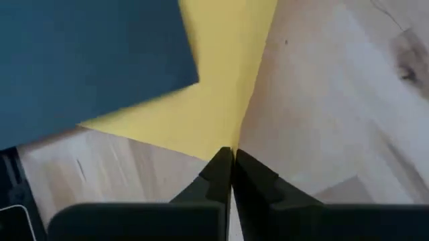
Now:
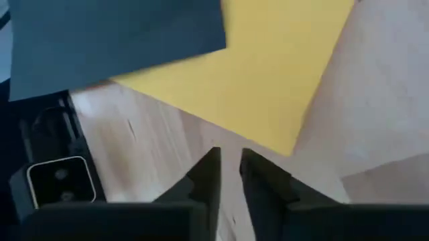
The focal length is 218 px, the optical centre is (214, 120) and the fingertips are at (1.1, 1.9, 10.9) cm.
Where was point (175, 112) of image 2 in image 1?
[127, 148]
